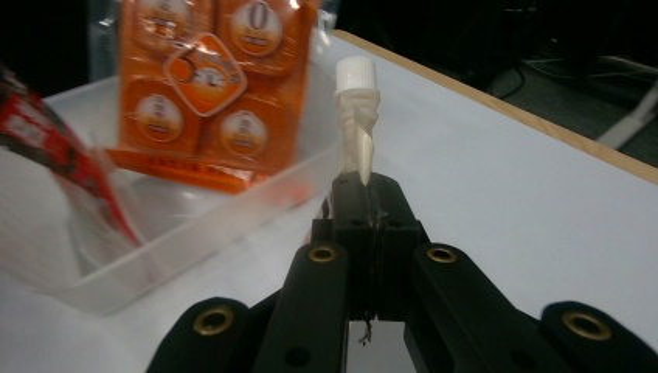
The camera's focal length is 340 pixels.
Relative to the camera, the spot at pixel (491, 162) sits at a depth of 0.314 meters.
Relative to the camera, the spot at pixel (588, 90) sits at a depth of 1.483 meters.
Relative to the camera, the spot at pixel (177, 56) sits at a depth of 0.253 meters.
